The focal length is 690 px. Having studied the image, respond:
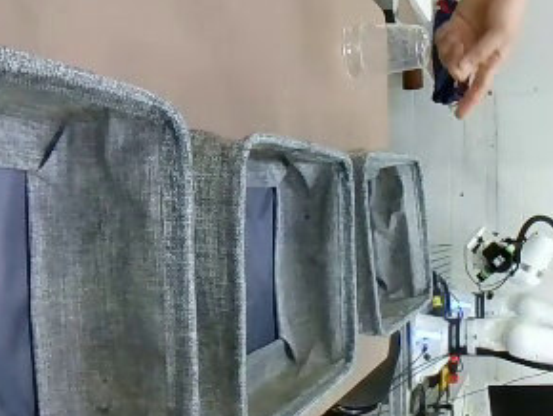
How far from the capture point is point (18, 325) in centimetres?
35.8

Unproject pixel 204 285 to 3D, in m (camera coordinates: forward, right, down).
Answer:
(0.446, -0.047, 0.049)

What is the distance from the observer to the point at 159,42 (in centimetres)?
50.9

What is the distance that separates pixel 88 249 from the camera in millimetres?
397

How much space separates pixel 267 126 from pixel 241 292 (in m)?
0.29

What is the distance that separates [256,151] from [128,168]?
0.21 m

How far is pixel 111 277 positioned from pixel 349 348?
36.5cm

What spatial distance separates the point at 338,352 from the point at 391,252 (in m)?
0.36

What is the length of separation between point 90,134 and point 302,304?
377 millimetres

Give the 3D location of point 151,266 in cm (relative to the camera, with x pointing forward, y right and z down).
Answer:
(37.8, -6.9, 3.1)

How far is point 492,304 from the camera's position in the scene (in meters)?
2.52

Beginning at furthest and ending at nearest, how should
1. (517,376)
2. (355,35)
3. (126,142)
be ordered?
1. (517,376)
2. (355,35)
3. (126,142)

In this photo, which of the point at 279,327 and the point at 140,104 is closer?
the point at 140,104

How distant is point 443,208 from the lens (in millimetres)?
3669

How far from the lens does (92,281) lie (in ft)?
1.30

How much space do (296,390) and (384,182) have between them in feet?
1.57

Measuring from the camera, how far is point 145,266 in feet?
1.25

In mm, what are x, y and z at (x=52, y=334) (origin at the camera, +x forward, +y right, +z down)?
(381, -130, 69)

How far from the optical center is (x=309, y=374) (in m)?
0.67

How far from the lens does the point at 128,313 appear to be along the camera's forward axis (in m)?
0.39

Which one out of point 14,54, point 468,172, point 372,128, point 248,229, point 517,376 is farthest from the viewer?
point 468,172

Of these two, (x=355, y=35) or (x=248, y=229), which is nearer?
(x=248, y=229)

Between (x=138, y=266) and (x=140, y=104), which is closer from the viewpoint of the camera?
(x=140, y=104)
